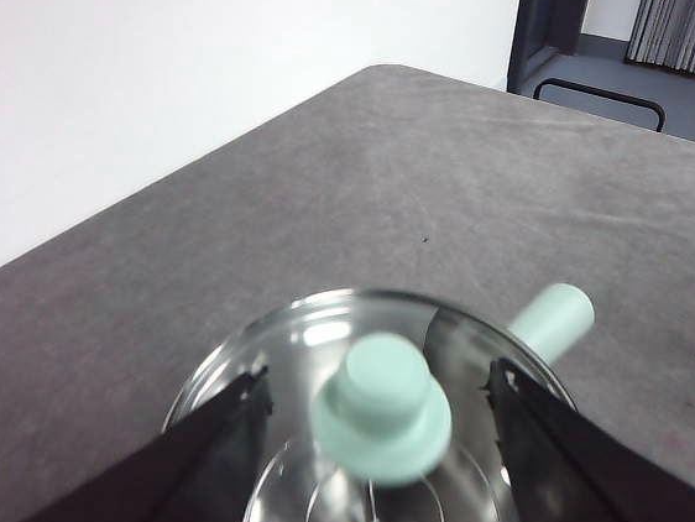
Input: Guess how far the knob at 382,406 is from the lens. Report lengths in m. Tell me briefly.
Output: Around 0.179 metres.
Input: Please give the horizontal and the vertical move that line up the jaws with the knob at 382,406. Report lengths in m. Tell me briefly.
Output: Approximately 0.000 metres to the left and 0.040 metres down.
